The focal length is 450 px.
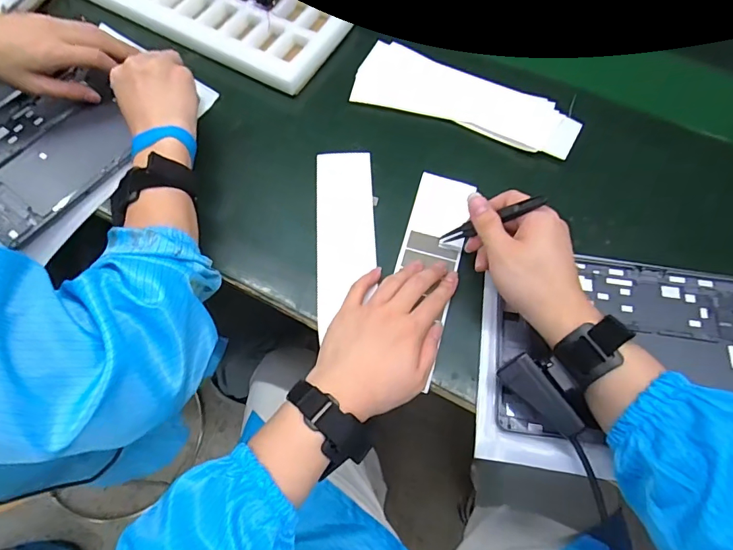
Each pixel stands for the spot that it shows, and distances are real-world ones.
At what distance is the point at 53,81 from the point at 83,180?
0.115 metres

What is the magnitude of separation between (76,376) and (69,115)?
0.375 m

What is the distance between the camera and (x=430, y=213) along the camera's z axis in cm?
46.6

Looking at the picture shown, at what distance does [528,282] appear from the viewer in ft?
1.188

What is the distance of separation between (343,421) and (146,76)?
0.356 meters

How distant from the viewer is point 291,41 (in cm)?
53.9

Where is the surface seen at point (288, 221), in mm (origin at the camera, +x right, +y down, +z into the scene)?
(-81, -55, 463)

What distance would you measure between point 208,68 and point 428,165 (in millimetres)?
291

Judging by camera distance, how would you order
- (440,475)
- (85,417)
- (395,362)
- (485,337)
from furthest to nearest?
(440,475) > (485,337) > (395,362) > (85,417)

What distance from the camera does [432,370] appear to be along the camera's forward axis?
0.403 metres

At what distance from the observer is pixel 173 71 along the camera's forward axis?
0.419 metres

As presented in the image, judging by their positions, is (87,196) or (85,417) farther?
(87,196)

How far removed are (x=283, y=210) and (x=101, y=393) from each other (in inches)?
10.05

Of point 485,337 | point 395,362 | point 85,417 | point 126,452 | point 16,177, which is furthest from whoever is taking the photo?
point 126,452

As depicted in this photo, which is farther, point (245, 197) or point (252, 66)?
point (252, 66)

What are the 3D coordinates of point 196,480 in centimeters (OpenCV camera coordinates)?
(-12.4, 14.9, 32.2)

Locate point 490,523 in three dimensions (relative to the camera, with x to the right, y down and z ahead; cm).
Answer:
(14.5, 29.3, 54.6)

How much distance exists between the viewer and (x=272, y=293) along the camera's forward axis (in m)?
0.430

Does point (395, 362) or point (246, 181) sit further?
point (246, 181)

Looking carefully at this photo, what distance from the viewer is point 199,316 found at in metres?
0.345

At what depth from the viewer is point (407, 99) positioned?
524 mm

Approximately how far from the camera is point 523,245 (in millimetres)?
367

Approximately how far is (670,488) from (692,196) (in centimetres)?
35.5
